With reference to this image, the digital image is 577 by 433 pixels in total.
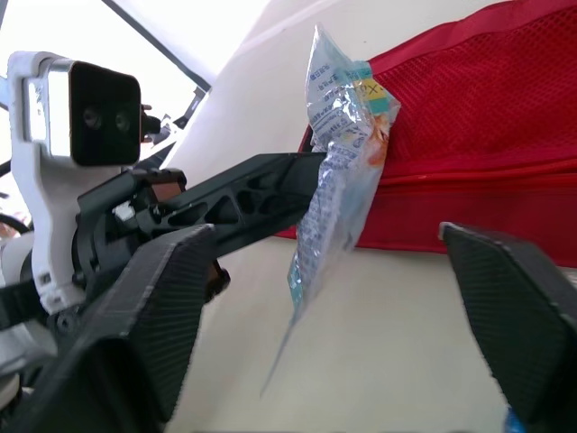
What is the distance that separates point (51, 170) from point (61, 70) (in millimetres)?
39

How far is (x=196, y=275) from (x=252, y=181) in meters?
0.062

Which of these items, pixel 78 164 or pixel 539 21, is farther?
pixel 539 21

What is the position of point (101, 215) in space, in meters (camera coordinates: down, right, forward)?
(-0.001, -0.073, 0.137)

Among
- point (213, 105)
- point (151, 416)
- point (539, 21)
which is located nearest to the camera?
point (151, 416)

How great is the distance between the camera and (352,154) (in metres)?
0.118

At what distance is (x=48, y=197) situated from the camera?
13.8cm

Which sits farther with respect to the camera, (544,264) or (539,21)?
(539,21)

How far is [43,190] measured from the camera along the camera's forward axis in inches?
5.43

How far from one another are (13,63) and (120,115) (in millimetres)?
41

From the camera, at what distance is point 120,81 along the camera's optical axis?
0.155 m

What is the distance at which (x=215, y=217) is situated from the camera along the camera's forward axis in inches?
5.55

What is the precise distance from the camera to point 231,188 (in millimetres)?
135

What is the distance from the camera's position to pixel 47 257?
0.437 feet

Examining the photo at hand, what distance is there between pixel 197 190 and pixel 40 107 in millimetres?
71

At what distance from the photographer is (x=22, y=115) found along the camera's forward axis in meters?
0.137

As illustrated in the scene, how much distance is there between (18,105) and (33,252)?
0.189 ft

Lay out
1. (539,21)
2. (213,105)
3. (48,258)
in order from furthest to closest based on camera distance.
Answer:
1. (213,105)
2. (539,21)
3. (48,258)

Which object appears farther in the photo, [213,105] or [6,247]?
[213,105]

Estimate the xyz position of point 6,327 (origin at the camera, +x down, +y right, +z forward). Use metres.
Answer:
(0.046, -0.119, 0.147)

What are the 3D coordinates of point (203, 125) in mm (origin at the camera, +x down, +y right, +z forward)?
(-160, -150, 612)

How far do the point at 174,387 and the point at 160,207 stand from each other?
80 mm

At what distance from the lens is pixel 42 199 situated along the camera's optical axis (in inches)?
5.36
